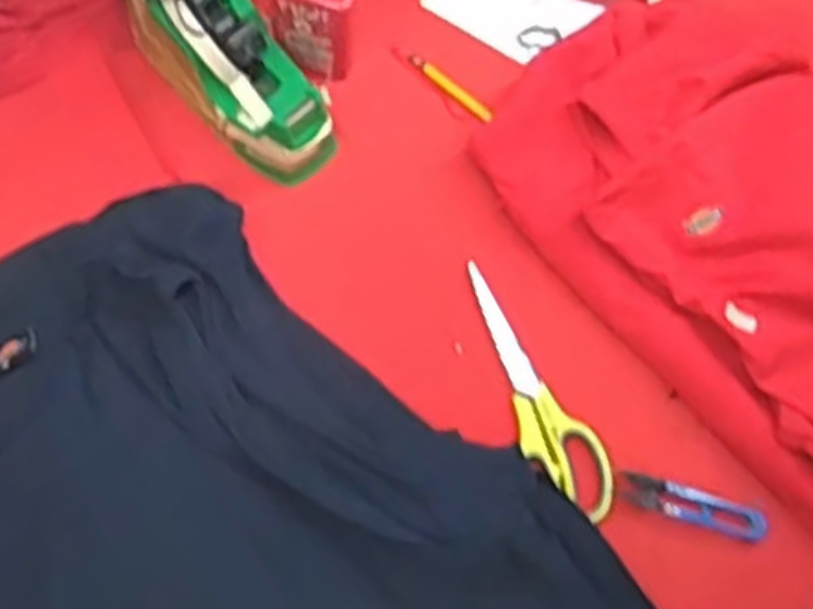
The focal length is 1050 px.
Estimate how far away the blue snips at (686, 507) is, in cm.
70.7
